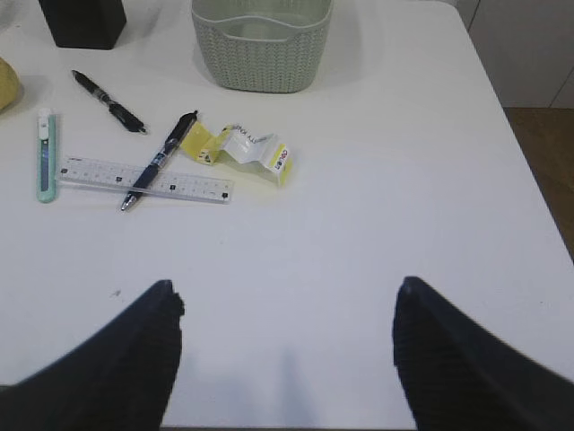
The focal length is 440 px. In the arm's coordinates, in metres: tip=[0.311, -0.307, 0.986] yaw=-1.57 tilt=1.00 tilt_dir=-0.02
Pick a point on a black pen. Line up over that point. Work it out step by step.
Black pen: pixel (118, 111)
Spot straight below the gripper: (272, 409)
Gap right in the picture ~ -0.167 m
Gap up in the picture ~ 0.304 m
Picture right, in the arm's axes = (cos(yaw), sin(yaw)) = (cos(-1.57), sin(-1.57)) = (0.001, -1.000)
Picture up, in the arm's axes = (-sin(yaw), cos(yaw)) = (1.000, 0.001)
Move = gap right * picture right + gap up * picture up = -0.167 * (0.001, -1.000) + 0.304 * (1.000, 0.001) = (0.304, 0.167) m
Target = tip + move = (0.311, -0.307) + (0.304, 0.167) = (0.615, -0.140) m
Distance to move = sqrt(0.304**2 + 0.167**2) = 0.347 m
Already lined up (within 0.02 m)? 0.347 >= 0.02, so no
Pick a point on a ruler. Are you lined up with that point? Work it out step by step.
Ruler: pixel (99, 174)
Spot straight below the gripper: (272, 409)
Gap right in the picture ~ -0.163 m
Gap up in the picture ~ 0.205 m
Picture right, in the arm's axes = (cos(yaw), sin(yaw)) = (cos(-1.57), sin(-1.57)) = (0.001, -1.000)
Picture up, in the arm's axes = (-sin(yaw), cos(yaw)) = (1.000, 0.001)
Move = gap right * picture right + gap up * picture up = -0.163 * (0.001, -1.000) + 0.205 * (1.000, 0.001) = (0.205, 0.163) m
Target = tip + move = (0.311, -0.307) + (0.205, 0.163) = (0.516, -0.144) m
Distance to move = sqrt(0.205**2 + 0.163**2) = 0.262 m
Lined up (within 0.02 m)? 0.262 >= 0.02, so no
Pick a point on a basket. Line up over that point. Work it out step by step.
Basket: pixel (262, 45)
Spot straight below the gripper: (272, 409)
Gap right in the picture ~ -0.011 m
Gap up in the picture ~ 0.342 m
Picture right, in the arm's axes = (cos(yaw), sin(yaw)) = (cos(-1.57), sin(-1.57)) = (0.001, -1.000)
Picture up, in the arm's axes = (-sin(yaw), cos(yaw)) = (1.000, 0.001)
Move = gap right * picture right + gap up * picture up = -0.011 * (0.001, -1.000) + 0.342 * (1.000, 0.001) = (0.342, 0.011) m
Target = tip + move = (0.311, -0.307) + (0.342, 0.011) = (0.653, -0.296) m
Distance to move = sqrt(0.342**2 + 0.011**2) = 0.342 m
Already lined up (within 0.02 m)? 0.342 >= 0.02, so no
